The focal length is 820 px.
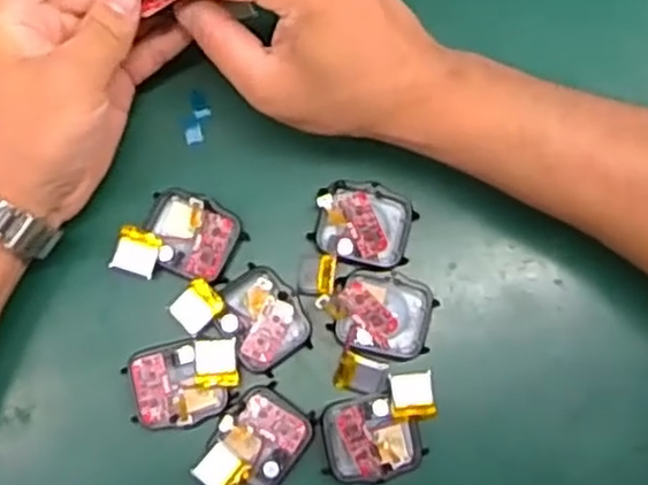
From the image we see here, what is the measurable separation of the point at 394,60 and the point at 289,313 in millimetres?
128

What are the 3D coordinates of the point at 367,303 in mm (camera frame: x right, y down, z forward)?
(20, 28, 377)

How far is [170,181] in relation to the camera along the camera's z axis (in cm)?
40.0

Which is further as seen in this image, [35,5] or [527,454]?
[527,454]

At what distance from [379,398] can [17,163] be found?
18.8cm

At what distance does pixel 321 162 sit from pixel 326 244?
45 millimetres

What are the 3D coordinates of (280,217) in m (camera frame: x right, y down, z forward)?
(-0.021, -0.012, 0.402)

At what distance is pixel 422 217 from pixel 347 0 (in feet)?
0.413

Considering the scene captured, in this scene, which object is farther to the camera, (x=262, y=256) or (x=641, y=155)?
(x=262, y=256)

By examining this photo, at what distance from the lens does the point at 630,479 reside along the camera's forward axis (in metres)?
0.385

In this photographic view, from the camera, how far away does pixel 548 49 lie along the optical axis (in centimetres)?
40.3

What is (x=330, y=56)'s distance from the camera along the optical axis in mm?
320

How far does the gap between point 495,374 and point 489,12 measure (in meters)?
0.180

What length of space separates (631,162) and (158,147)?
22.0cm

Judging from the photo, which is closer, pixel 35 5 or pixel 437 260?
pixel 35 5

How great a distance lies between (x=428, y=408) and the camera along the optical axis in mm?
369

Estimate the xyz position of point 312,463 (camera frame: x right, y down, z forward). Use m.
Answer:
(-0.005, 0.102, 0.376)

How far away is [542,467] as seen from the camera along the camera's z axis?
381mm

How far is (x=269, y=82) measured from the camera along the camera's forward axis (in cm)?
33.4

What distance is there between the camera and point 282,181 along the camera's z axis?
407 millimetres

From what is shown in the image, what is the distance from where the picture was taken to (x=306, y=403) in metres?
0.384
